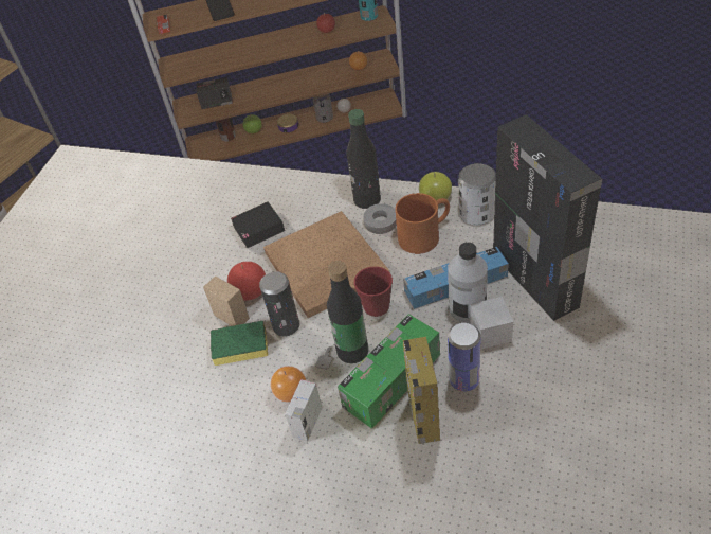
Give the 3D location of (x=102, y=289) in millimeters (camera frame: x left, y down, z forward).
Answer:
(527, 47, 1587)

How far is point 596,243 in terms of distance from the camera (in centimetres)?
152.7

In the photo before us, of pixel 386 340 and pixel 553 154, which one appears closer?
pixel 553 154

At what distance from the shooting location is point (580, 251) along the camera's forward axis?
4.260 feet

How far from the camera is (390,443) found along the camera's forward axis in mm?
1284

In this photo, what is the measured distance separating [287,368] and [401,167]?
5.483ft

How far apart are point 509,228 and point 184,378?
0.659 metres

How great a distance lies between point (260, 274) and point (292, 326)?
0.128 meters

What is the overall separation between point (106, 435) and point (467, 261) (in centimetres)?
70.6

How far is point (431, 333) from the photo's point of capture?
134.0 cm

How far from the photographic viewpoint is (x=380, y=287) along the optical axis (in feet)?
4.842

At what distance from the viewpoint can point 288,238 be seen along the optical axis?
5.230 ft

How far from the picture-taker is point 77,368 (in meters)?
1.458

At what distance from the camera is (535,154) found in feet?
4.075

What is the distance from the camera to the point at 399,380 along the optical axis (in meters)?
1.302

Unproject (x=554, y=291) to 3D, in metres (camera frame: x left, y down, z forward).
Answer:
(-0.350, 0.044, 1.360)

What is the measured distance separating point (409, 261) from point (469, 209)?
0.525ft

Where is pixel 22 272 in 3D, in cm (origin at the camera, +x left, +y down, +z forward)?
(72.0, 1.3, 164.6)

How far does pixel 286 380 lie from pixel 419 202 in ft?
1.560
